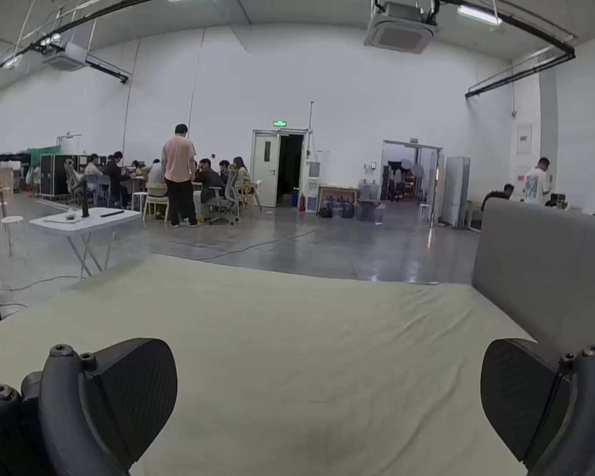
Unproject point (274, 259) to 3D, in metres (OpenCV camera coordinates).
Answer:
(-0.281, 0.263, 3.271)

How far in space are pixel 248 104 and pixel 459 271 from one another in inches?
251.30

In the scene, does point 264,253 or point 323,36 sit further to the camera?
point 323,36

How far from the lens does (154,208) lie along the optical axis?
4883 millimetres

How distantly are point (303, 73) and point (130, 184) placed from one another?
5.118m

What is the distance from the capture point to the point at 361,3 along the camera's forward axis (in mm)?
4663

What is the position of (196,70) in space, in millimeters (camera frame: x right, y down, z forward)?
(-3061, -4686, 6533)

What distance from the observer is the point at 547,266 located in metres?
0.721

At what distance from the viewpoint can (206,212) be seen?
4.902 m

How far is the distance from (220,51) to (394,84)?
499.0 cm

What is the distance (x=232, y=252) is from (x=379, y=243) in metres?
2.371

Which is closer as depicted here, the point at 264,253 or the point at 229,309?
the point at 229,309

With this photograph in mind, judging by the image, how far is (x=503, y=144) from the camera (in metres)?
6.111

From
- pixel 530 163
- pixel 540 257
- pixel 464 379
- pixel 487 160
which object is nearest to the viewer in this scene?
pixel 464 379

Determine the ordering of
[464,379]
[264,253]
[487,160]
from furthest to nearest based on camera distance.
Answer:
[487,160]
[264,253]
[464,379]

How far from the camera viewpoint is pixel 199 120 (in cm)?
687.5

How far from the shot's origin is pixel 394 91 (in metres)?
6.202

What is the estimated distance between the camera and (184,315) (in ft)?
3.151

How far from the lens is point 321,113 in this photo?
654.9 centimetres

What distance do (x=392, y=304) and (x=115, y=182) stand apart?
6117mm

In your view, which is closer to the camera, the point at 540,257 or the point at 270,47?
the point at 540,257

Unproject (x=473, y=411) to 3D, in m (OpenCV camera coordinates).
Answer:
(0.429, 0.463, 0.512)

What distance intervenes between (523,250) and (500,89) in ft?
27.116
